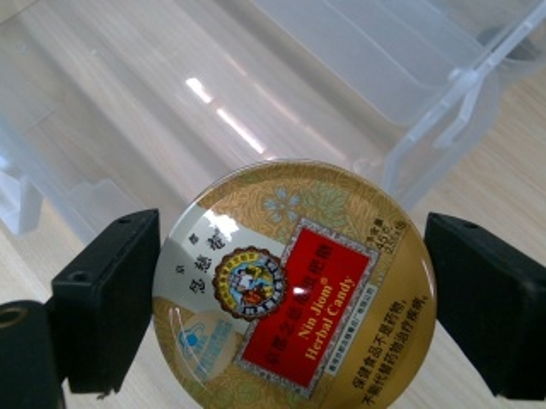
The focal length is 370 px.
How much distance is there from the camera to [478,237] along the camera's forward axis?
80mm

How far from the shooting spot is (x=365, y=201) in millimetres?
77

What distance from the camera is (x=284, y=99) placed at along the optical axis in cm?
28.1

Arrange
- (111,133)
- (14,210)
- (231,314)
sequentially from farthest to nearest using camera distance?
(111,133)
(14,210)
(231,314)

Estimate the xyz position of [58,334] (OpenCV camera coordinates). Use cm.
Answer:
(-3.6, 2.2, 6.0)

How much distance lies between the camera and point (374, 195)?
77 mm

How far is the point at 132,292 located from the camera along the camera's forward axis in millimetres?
72

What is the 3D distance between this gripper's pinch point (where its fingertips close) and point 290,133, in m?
0.172

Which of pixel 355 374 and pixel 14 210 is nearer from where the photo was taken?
pixel 355 374

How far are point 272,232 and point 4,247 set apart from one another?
9.52 inches

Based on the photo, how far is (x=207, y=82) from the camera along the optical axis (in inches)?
11.08

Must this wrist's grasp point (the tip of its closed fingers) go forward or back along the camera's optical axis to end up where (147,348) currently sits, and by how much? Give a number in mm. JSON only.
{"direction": "forward", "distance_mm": 113}

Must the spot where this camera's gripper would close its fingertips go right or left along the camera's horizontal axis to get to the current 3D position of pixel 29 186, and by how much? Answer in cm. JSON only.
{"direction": "left", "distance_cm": 11.4}

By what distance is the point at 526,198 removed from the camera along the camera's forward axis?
0.272 metres

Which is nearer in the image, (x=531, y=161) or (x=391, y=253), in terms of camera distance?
(x=391, y=253)

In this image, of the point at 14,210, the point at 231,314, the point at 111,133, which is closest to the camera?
the point at 231,314

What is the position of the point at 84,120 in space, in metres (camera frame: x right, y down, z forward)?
(-0.140, -0.063, 0.267)

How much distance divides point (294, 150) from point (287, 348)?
0.677 feet

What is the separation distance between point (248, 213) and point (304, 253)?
0.046 feet

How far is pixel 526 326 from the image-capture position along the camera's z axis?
2.53 inches

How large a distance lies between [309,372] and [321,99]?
23.8cm

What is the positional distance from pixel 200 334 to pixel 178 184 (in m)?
0.193

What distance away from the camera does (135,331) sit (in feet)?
0.243

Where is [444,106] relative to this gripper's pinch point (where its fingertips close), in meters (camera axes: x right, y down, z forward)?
(0.060, -0.043, 0.026)

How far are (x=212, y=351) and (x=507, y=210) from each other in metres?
0.263

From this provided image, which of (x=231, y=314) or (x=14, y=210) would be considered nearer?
(x=231, y=314)

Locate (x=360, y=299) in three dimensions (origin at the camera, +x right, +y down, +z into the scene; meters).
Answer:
(0.018, 0.019, 0.077)
